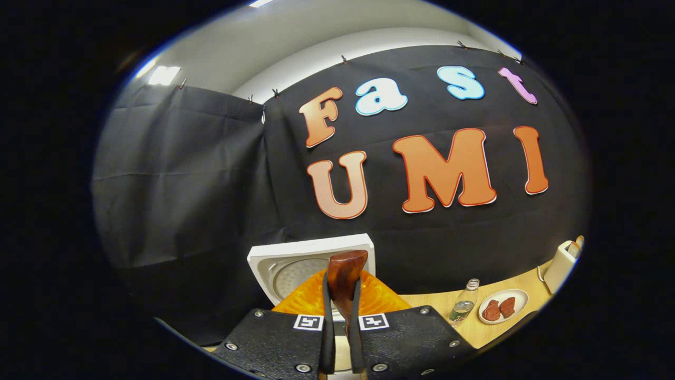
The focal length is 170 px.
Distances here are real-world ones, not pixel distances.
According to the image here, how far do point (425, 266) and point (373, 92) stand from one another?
2.897 ft

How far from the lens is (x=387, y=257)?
63.6 cm

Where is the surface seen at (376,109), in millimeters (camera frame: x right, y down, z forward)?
(161, -413, 628)

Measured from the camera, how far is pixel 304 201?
0.875m

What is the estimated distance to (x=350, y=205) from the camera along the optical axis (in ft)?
2.358

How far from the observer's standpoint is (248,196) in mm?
808

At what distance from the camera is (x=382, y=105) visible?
614mm

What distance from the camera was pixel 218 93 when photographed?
2.152 ft

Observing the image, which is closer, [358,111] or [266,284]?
[266,284]

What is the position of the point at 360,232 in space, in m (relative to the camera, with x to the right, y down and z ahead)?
(0.093, 0.188, 0.701)

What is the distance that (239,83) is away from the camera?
132.1 cm

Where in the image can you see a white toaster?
[560,265]

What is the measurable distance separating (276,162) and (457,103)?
1.000 meters

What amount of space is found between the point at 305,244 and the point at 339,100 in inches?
30.15

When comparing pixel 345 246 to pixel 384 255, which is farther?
pixel 384 255

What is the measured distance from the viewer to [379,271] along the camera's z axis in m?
0.654

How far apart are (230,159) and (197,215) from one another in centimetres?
37.6

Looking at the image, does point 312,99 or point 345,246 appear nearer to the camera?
point 345,246
